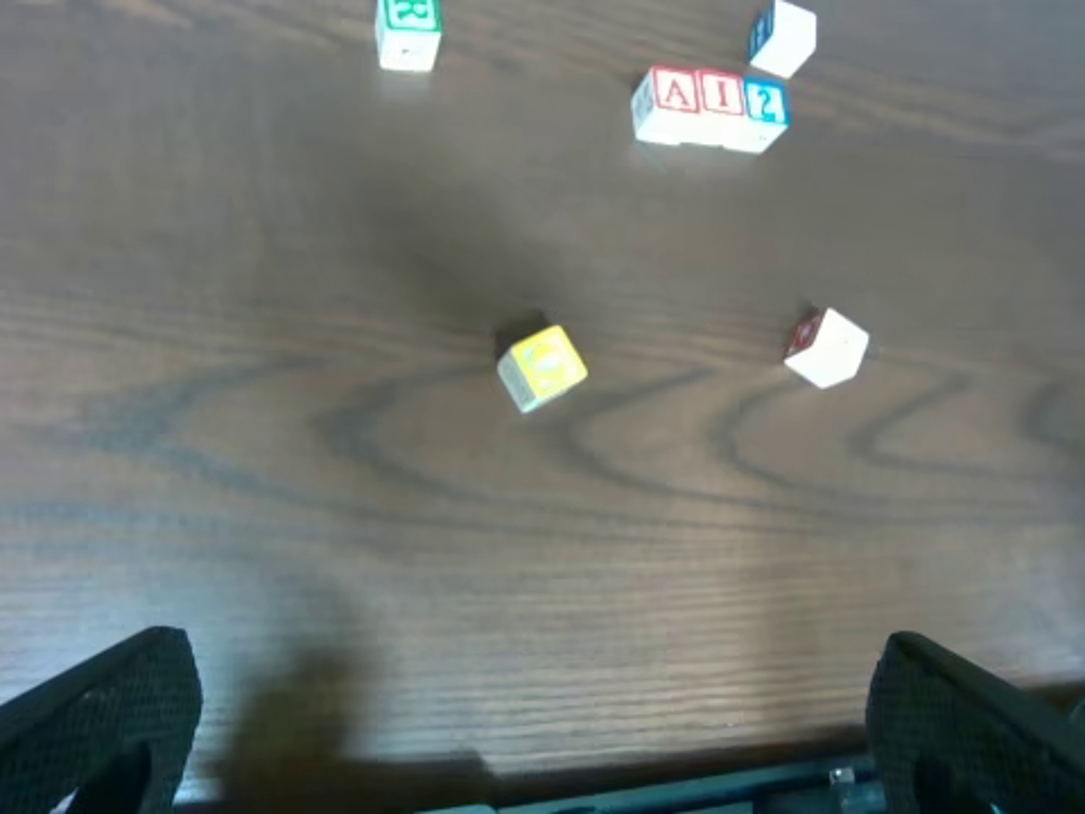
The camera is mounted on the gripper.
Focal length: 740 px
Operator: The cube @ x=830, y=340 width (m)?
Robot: 0.042 m.
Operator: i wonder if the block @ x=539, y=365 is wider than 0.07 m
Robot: No.
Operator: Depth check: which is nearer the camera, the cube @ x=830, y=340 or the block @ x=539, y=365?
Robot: The block.
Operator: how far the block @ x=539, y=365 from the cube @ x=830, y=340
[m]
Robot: 0.175 m.
